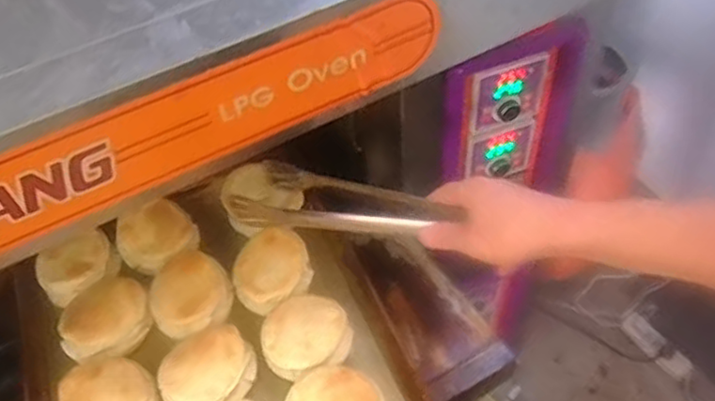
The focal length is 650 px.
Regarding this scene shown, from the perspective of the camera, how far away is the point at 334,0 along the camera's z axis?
55.4cm

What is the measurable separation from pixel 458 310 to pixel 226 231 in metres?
0.326

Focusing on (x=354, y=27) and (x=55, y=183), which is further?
(x=354, y=27)

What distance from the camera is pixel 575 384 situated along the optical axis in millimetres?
1670

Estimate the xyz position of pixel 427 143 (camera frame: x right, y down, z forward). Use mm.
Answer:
(87, -71, 813)

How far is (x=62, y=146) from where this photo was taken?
50.5cm

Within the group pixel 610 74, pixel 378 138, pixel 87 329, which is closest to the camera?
pixel 87 329

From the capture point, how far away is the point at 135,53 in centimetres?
51.8

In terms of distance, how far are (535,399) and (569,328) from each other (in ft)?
0.702

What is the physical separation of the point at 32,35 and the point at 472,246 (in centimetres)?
40.7

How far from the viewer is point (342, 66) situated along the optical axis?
595 millimetres

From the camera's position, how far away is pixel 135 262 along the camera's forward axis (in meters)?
0.853

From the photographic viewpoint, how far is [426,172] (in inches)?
33.27

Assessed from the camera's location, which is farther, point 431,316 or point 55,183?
point 431,316

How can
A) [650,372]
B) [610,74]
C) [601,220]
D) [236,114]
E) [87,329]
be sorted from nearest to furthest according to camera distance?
[601,220] → [236,114] → [87,329] → [610,74] → [650,372]

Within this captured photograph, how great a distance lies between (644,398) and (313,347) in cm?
124.0

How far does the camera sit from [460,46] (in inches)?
27.58

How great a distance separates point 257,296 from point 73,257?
0.246 m

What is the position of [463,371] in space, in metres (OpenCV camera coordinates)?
(0.123, 0.198, 0.757)

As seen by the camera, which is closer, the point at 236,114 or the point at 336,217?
the point at 236,114

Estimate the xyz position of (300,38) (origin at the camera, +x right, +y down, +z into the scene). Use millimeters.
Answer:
(-48, -136, 551)

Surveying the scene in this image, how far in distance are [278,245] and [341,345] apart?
147 mm

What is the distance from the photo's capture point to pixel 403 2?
581 millimetres
